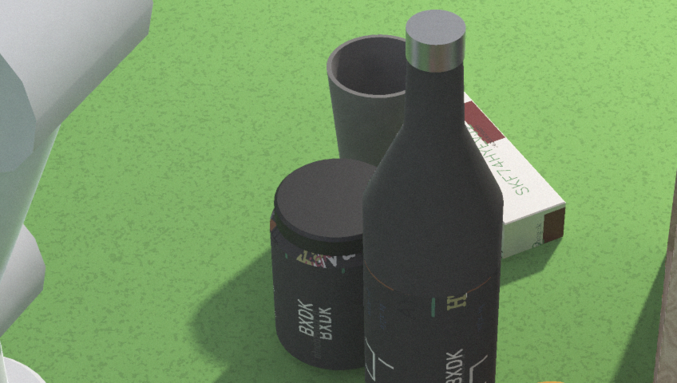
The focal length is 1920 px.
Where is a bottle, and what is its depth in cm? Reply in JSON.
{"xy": [432, 228], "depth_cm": 99.9}
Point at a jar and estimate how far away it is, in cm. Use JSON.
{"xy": [320, 262], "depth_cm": 113.1}
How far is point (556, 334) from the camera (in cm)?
121.4
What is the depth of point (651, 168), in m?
1.334
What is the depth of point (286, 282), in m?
1.157
